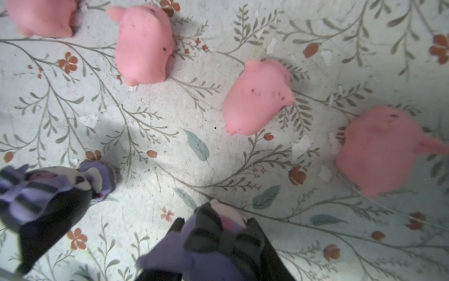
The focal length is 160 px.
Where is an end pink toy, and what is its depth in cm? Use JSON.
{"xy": [261, 93], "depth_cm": 8.6}
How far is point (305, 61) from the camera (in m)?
0.105
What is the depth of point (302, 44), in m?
0.105
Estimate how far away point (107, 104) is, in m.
0.121
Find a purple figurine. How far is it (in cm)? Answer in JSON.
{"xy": [45, 197], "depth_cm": 7.2}
